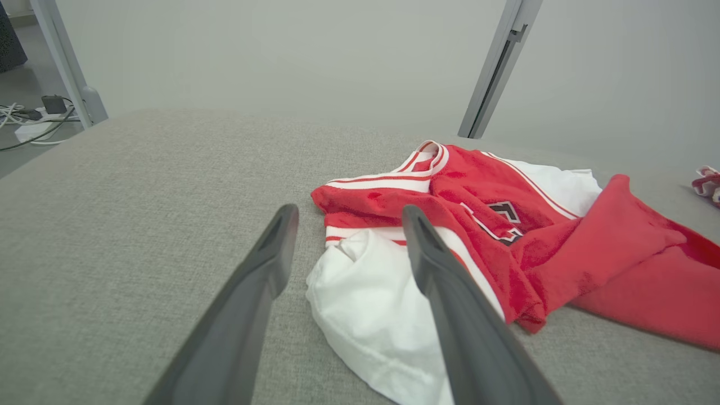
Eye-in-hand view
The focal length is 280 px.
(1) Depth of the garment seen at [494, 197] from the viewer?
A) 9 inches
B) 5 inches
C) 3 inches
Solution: A) 9 inches
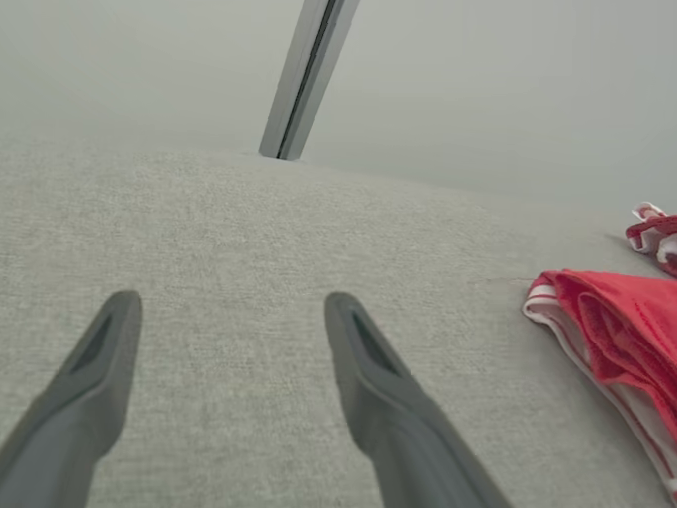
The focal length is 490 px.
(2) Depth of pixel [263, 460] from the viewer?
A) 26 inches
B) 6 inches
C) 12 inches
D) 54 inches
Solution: B) 6 inches
